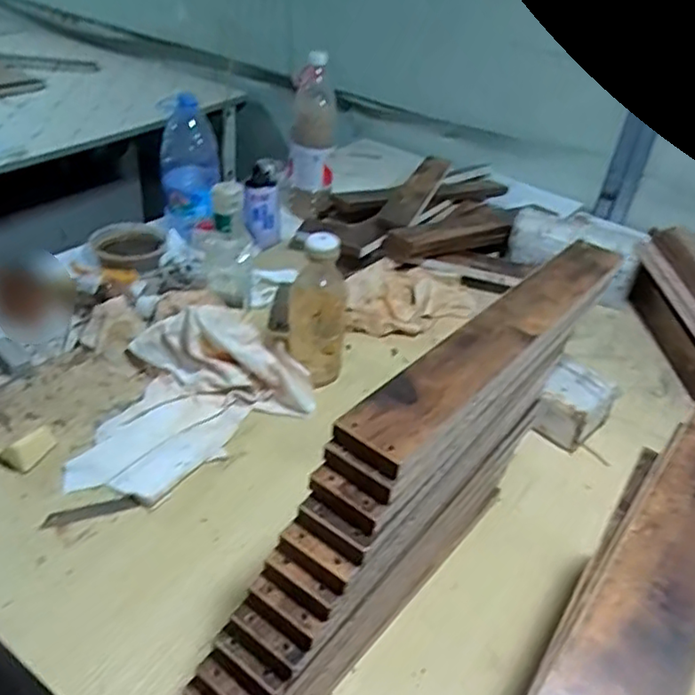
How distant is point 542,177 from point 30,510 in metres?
1.266

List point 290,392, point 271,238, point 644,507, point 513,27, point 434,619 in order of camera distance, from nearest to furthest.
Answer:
point 644,507, point 434,619, point 290,392, point 271,238, point 513,27

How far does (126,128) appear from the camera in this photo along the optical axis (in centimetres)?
151.8

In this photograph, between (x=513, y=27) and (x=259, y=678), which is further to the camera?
(x=513, y=27)

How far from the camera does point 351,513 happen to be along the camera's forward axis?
44.5 cm

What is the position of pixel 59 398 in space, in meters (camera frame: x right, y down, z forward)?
(-0.355, 0.063, 0.786)

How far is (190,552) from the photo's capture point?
2.061ft

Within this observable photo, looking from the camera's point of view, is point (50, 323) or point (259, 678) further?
point (50, 323)

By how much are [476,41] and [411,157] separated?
317mm

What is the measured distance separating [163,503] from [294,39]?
1385 mm

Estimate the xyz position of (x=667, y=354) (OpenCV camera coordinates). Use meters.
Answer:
(0.495, 0.010, 0.988)

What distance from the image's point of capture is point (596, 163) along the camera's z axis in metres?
1.434

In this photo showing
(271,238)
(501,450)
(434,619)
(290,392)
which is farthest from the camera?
(271,238)

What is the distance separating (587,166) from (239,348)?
1.035 m

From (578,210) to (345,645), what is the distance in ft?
3.857

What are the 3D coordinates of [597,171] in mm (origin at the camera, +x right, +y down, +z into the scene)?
(556, -392, 1420)

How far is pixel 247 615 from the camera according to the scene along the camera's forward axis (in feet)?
1.470

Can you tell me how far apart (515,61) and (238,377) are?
1194 millimetres

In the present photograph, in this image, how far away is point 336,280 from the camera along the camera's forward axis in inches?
30.85

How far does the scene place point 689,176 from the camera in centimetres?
133.0

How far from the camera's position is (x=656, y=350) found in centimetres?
101.4

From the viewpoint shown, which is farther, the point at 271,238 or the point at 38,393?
the point at 271,238

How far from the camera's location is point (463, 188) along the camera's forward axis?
4.630 ft
